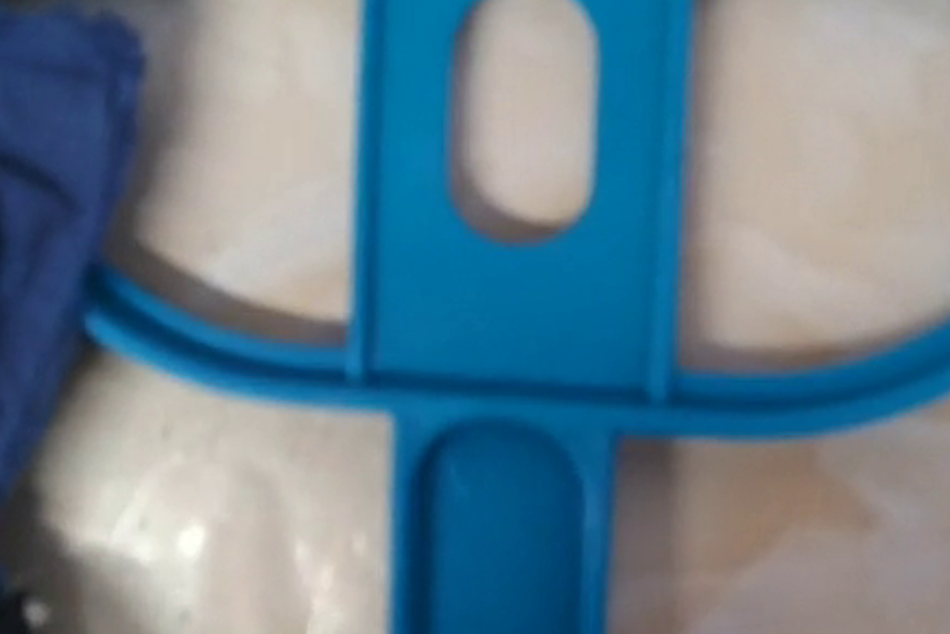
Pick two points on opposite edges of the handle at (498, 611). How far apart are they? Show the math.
Physical size: about 1.7 cm
Edges: (394, 609), (604, 615)
Size in the image = sqrt((604 - 394)^2 + (615 - 609)^2) = 210 px
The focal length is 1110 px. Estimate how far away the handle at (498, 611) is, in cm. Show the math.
Depth = focal length * physical size / size in the image = 1110 * 1.7 / 210 = 9.0 cm
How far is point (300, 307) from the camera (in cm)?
9.5
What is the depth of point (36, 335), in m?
0.088
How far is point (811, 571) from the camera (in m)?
0.092
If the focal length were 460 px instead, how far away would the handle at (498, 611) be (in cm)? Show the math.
Depth = focal length * physical size / size in the image = 460 * 1.7 / 210 = 3.7 cm
